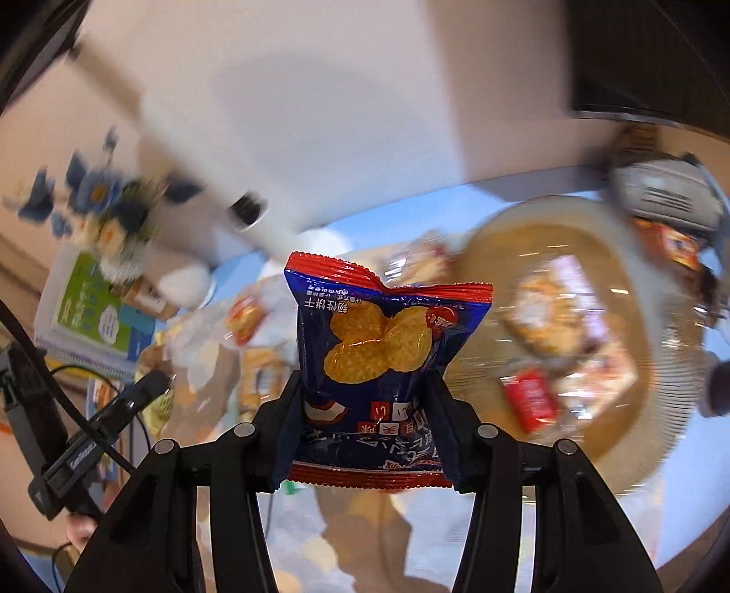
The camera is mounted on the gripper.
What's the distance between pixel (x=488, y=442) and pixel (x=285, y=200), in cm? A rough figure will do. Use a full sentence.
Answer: The segment joining pixel (x=488, y=442) and pixel (x=285, y=200) has a length of 38 centimetres.
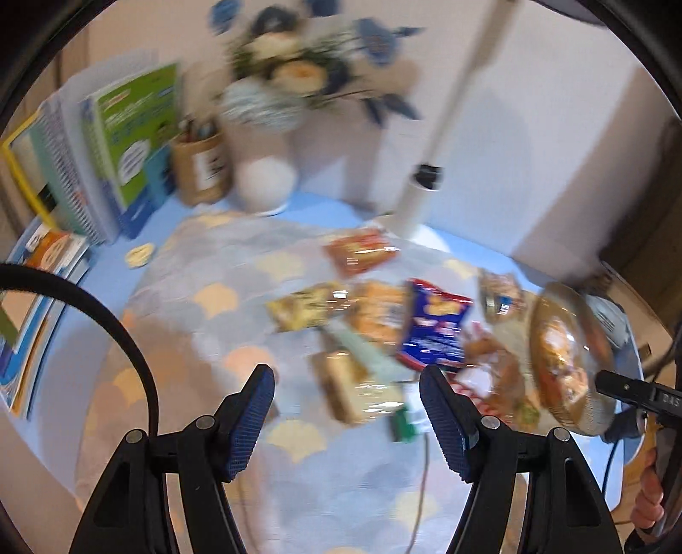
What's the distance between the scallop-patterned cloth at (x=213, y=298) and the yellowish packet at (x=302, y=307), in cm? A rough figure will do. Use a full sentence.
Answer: The segment joining the scallop-patterned cloth at (x=213, y=298) and the yellowish packet at (x=302, y=307) has a length of 12 centimetres.
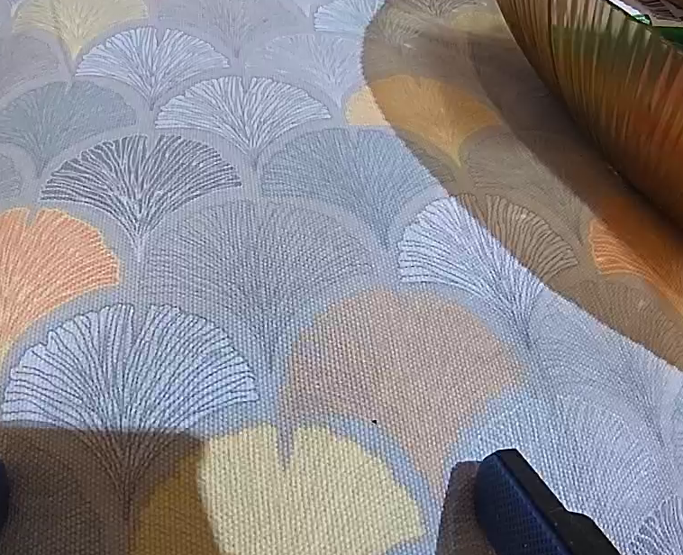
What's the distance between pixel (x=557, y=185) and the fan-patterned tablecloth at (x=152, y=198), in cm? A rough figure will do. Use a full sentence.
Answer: The segment joining pixel (x=557, y=185) and the fan-patterned tablecloth at (x=152, y=198) has a length of 13 centimetres.
